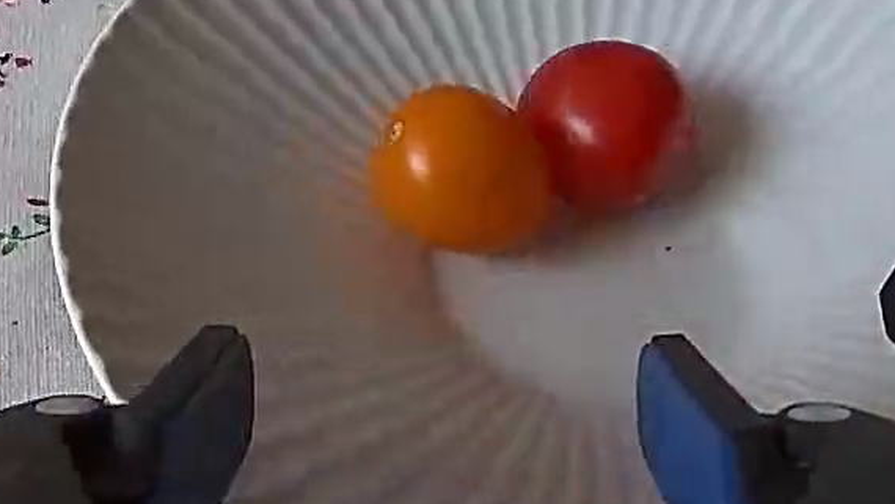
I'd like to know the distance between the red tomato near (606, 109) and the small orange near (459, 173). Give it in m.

Roughly 0.036 meters

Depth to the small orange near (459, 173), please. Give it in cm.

Roughly 22.3 centimeters

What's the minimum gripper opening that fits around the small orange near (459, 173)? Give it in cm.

Roughly 3.7 centimeters

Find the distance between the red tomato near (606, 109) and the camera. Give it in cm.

Roughly 23.9 centimeters

